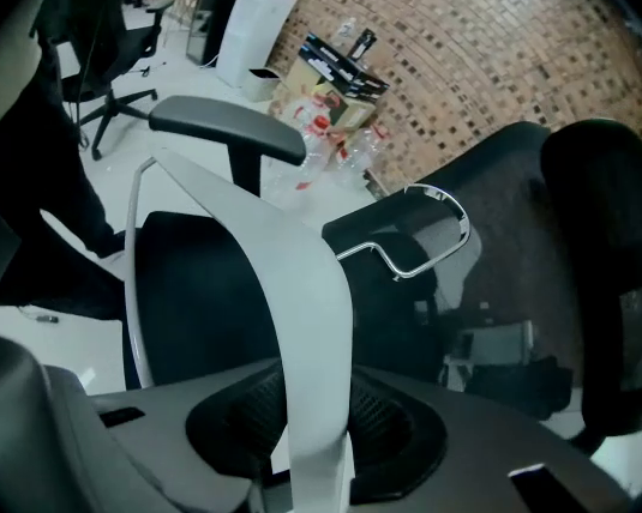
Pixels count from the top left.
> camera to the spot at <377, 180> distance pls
2.26 metres
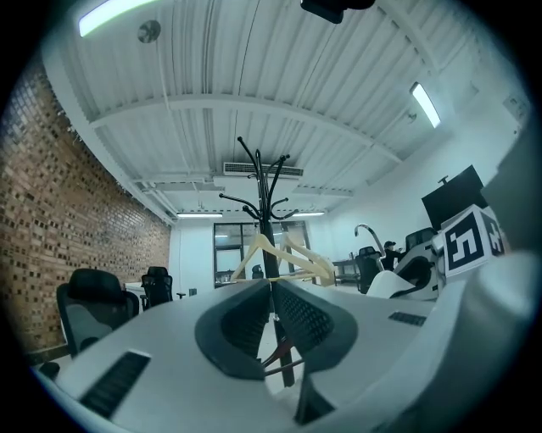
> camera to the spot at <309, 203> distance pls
6.42 metres
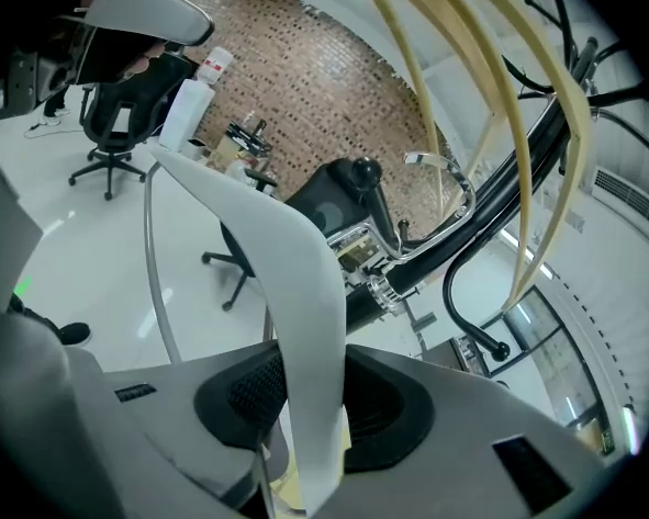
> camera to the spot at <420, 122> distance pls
2.64 metres
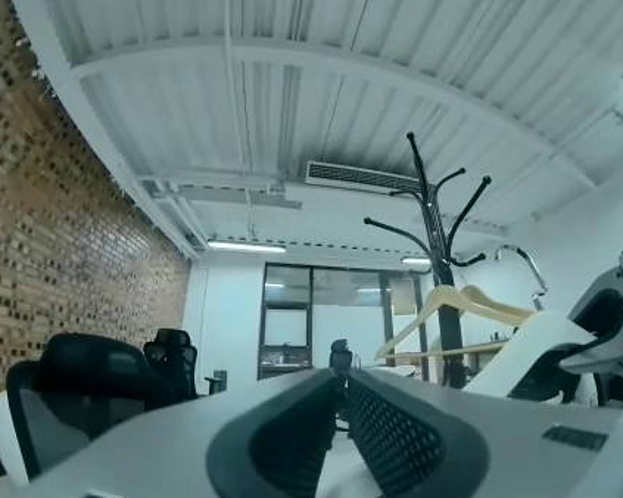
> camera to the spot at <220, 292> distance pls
6.13 metres
